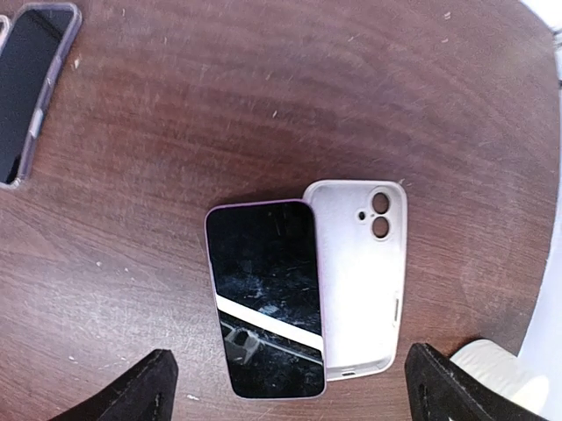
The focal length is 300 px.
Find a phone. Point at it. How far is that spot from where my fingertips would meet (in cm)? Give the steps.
Where the fingertips would meet: pixel (290, 367), depth ≈ 9.2 cm
Phone: pixel (260, 243), depth ≈ 18.4 cm
Ahead = object depth − fingertip depth = 18.4 − 9.2 = 9.2 cm
Right of the fingertips ≈ -1.7 cm
Down from the fingertips ≈ -3.3 cm
Distance = √(ahead² + right² + down²) = √(9.2² + (-1.7)² + (-3.3)²) = 9.9 cm
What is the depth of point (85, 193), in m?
0.175
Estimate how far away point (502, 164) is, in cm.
23.8
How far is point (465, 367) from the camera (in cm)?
20.9
